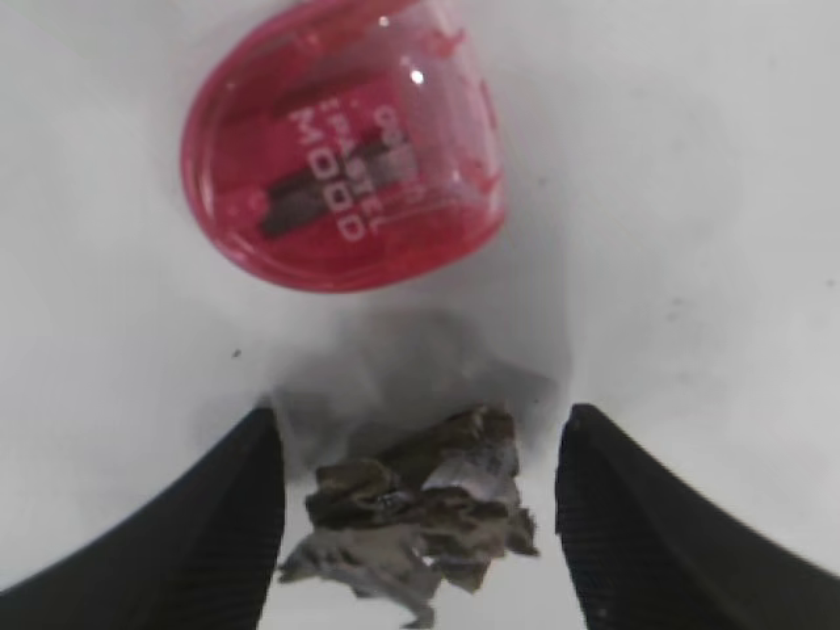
the pink pencil sharpener near (345, 179) lateral displacement relative to the gripper - 0.009 metres to the left
lens-to-pink pencil sharpener near (345, 179) distance - 0.083 metres
